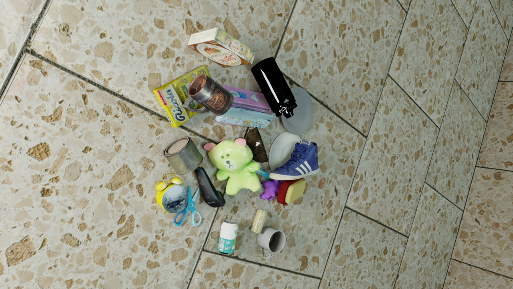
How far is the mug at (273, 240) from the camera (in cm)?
132.3
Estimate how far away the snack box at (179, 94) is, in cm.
107.1
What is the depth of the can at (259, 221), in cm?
130.3
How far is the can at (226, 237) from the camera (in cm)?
121.1
